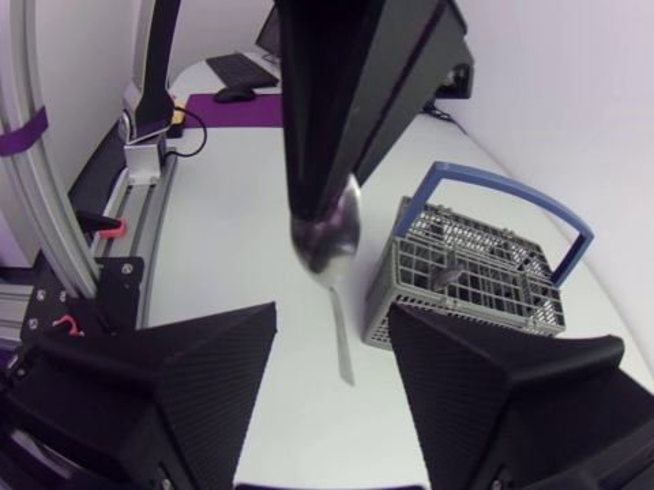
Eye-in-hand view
Measured in 3D, the distance from pixel (273, 245) to the basket at (472, 272) is 26.9 centimetres.
Of the basket at (472, 272) and the metal spoon at (327, 245), the one farther from the camera is the basket.
Checking pixel (496, 198) against pixel (236, 445), the one with less depth is pixel (236, 445).
The camera sees pixel (406, 221) at a depth of 29.7 centimetres.
Pixel (235, 139) sits 63.1 centimetres from the camera.
The camera sees pixel (265, 324) at a depth of 11.4 centimetres.
